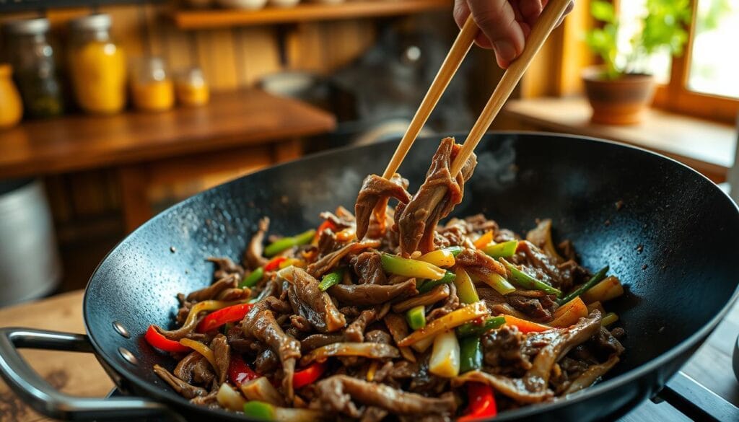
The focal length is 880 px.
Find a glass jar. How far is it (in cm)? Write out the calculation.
Location: (96, 65)
Edges: (87, 16), (105, 113)
Size in the image = √((105 - 87)² + (113 - 16)²) = 99 px
Real size ≈ 20.1 cm
Depth = focal length · real size / size in the image = 880 · 20.1 / 99 = 178.7 cm
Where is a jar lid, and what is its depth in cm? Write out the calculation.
Location: (28, 27)
Edges: (5, 28), (48, 25)
Size in the image = √((48 - 5)² + (28 - 25)²) = 43 px
Real size ≈ 8.3 cm
Depth = focal length · real size / size in the image = 880 · 8.3 / 43 = 169.9 cm
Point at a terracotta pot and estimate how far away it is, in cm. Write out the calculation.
Location: (618, 96)
Edges: (585, 91), (651, 101)
Size in the image = √((651 - 585)² + (101 - 91)²) = 67 px
Real size ≈ 12.2 cm
Depth = focal length · real size / size in the image = 880 · 12.2 / 67 = 160.2 cm
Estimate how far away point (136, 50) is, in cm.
192.9
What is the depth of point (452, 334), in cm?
89.1
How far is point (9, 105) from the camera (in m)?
1.713
